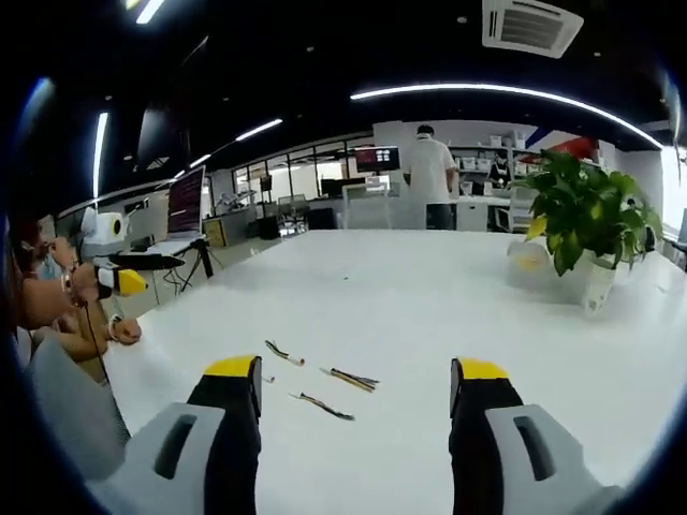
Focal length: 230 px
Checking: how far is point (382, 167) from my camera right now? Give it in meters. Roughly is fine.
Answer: It's about 3.19 meters away.
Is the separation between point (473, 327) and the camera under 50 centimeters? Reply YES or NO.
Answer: YES
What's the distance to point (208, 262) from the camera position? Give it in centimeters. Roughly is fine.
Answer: Roughly 82 centimeters.
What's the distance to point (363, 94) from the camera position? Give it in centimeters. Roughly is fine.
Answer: The camera is 336 centimeters from point (363, 94).
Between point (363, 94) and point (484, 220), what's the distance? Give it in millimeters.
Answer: Straight line: 3058 millimeters.
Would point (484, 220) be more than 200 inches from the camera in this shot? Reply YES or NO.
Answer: NO
